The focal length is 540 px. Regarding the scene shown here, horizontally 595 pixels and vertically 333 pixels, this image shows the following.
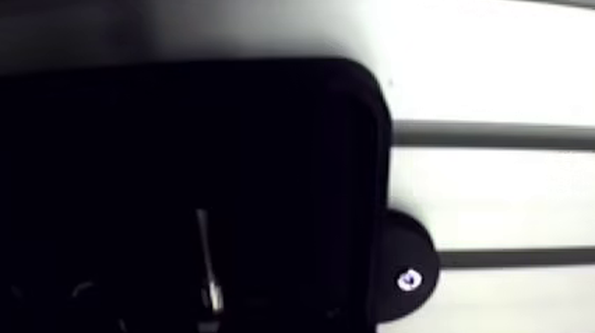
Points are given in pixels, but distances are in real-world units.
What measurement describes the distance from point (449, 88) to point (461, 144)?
2.1 cm

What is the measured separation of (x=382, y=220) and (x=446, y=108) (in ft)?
0.13

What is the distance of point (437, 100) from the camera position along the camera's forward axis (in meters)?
0.16

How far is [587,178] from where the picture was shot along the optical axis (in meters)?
0.17

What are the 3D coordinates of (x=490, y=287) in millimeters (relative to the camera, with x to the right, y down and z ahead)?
(76, 46, 196)

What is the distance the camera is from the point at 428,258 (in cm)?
17.8

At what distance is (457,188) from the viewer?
177 millimetres

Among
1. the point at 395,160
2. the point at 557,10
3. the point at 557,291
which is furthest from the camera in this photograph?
the point at 557,291

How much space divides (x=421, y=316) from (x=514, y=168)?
0.07 meters

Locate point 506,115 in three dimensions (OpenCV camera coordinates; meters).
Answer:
(0.067, -0.017, 0.164)

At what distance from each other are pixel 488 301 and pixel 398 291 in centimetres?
4.4

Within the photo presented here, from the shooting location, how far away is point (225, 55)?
15.9cm

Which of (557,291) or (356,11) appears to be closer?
(356,11)

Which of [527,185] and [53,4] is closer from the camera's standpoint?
[53,4]

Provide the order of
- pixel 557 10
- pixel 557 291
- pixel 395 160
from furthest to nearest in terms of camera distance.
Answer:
1. pixel 557 291
2. pixel 395 160
3. pixel 557 10

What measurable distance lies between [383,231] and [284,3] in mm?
76

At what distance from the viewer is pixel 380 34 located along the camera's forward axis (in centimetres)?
15.5

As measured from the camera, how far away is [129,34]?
0.512 ft

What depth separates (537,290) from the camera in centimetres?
19.6

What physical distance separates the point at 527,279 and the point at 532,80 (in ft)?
0.27

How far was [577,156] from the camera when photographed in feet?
0.56

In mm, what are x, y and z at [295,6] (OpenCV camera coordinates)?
(-1, -47, 152)

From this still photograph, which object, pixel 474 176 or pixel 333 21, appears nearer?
pixel 333 21
